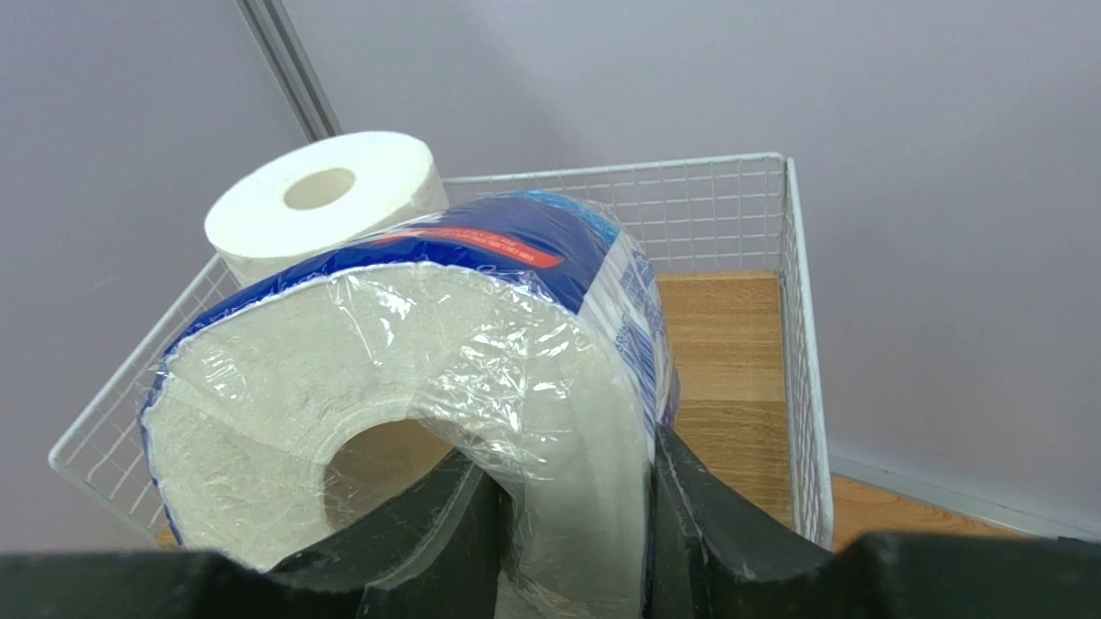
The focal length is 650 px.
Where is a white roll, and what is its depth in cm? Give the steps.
Position in the image: (351, 184)
Edges: (210, 241), (430, 155)
Size in pixels = √((430 - 210)² + (241 - 155)²) = 236 px
True size ≈ 10.5 cm
Depth = focal length · true size / size in pixels = 650 · 10.5 / 236 = 28.9 cm
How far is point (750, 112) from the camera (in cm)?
50.4
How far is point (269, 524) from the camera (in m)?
0.121
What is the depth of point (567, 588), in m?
0.121
